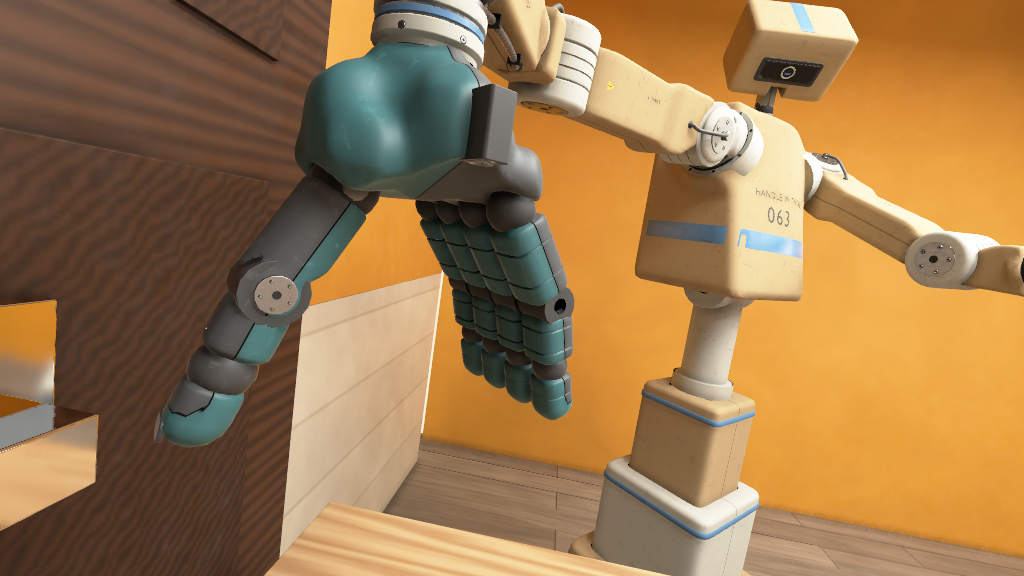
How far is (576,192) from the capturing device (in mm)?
2250

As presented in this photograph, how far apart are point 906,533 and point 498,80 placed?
3.02 metres

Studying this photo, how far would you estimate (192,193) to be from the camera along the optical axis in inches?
18.55

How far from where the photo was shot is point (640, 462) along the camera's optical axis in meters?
1.02

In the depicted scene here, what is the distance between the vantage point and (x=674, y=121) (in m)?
0.68

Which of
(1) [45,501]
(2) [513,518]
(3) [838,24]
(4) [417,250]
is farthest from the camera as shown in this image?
(2) [513,518]

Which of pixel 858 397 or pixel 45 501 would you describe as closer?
pixel 45 501

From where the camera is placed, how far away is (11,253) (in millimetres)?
325

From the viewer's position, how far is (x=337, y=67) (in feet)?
0.68

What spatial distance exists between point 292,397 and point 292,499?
0.51 metres

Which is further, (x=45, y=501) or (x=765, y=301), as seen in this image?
(x=765, y=301)

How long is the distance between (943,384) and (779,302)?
0.85 metres

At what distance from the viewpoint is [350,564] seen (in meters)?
0.49

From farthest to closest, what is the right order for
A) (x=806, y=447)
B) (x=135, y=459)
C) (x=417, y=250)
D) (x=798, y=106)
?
(x=806, y=447)
(x=798, y=106)
(x=417, y=250)
(x=135, y=459)

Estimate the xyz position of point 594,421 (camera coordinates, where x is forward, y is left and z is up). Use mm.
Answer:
(2357, -432, -699)

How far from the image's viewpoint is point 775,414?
224.8cm

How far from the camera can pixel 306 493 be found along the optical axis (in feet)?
3.79

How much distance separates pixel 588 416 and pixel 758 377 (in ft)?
2.83

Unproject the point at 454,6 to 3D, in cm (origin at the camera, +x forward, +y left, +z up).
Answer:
(21.9, 2.8, 13.7)

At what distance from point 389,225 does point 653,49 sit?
1590mm

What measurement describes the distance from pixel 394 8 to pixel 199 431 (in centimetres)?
21.6

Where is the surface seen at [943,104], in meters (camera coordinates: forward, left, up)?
(2.026, -1.942, 0.826)

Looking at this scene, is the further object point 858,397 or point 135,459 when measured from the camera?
point 858,397
